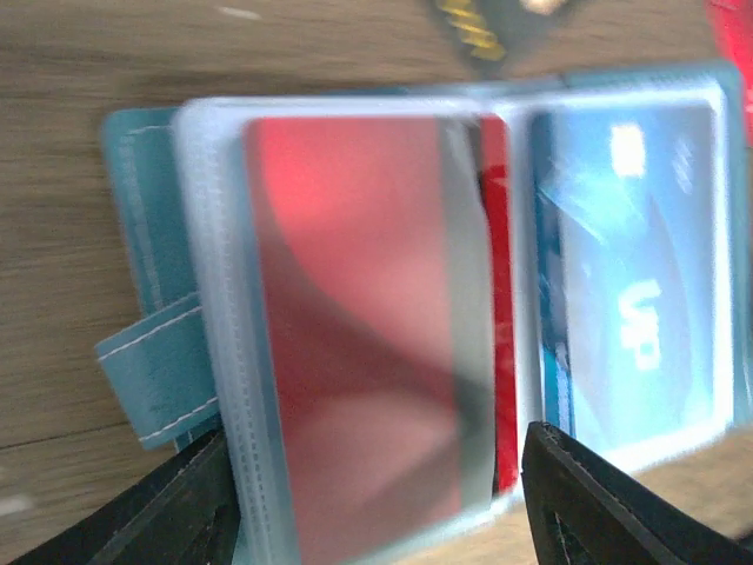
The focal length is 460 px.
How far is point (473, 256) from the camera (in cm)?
9.6
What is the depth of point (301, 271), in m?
0.083
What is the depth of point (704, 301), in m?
0.121
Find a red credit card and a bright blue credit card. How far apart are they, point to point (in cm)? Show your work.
Red credit card: at (733, 32), depth ≈ 12.7 cm
Bright blue credit card: at (626, 173), depth ≈ 10.8 cm
Gap in the image plane ≈ 6.0 cm
Depth gap = 12.7 - 10.8 = 1.9 cm
Straight-line distance = √(gap in the image plane² + depth gap²) = √(6.0² + 1.9²) = 6.3 cm
